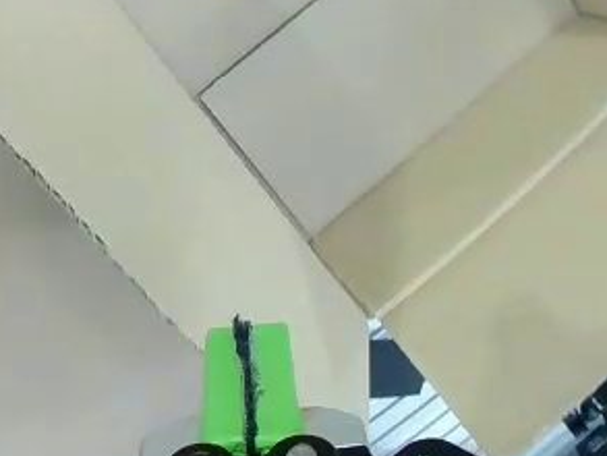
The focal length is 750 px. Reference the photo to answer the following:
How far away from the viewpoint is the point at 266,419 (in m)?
0.12

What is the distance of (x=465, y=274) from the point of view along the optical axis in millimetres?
392

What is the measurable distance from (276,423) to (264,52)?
0.34 meters

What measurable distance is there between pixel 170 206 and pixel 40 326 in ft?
0.76

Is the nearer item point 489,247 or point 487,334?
point 487,334

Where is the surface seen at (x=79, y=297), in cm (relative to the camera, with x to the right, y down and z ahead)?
(-13.9, 4.5, 45.6)

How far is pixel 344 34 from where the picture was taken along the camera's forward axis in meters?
0.45

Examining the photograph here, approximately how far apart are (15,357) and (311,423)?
38.5cm

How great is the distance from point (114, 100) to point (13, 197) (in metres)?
0.18

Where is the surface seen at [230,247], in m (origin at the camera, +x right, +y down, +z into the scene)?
(-0.029, 0.008, 0.300)

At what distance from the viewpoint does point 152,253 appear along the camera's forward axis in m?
0.24

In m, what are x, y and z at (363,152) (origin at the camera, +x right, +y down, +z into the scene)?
(0.039, -0.048, 0.479)

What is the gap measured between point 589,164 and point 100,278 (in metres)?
0.30

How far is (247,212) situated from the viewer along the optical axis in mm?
335

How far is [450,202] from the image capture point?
17.17 inches

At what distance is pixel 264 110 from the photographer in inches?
17.57

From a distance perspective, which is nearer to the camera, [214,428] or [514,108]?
[214,428]

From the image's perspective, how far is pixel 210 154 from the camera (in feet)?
1.08

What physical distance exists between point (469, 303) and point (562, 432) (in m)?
0.60

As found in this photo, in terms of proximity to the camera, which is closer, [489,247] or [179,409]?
[489,247]

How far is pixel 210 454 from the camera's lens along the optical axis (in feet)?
0.36

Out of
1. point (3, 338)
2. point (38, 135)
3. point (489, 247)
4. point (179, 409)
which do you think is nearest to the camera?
point (38, 135)

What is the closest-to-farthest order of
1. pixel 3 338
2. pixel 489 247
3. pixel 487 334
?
1. pixel 487 334
2. pixel 489 247
3. pixel 3 338
